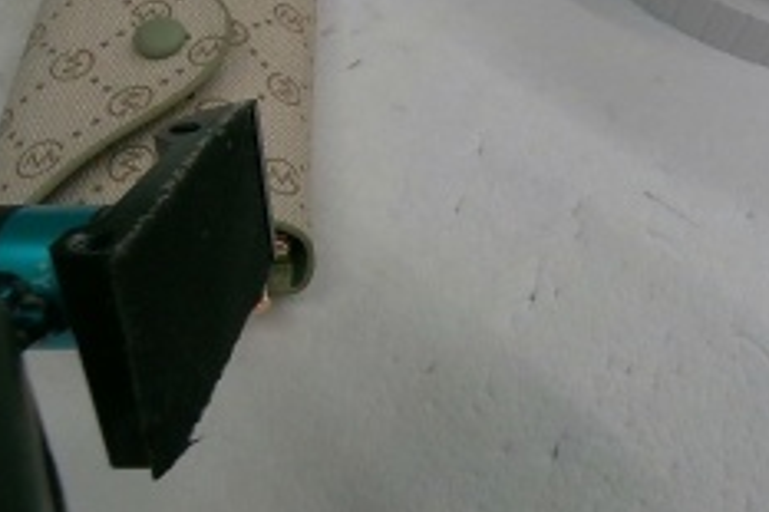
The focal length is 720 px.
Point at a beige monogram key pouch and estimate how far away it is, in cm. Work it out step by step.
Pixel: (179, 1)
Endpoints: (33, 30), (308, 111)
Size in pixels = √((308 − 33)² + (111 − 30)²) = 287 px
Actual size ≈ 5.8 cm
Distance = focal length × actual size ÷ size in pixels = 720 × 5.8 ÷ 287 = 14.6 cm
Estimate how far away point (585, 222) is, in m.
0.17
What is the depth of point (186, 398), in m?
0.08
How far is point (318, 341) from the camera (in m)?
0.14
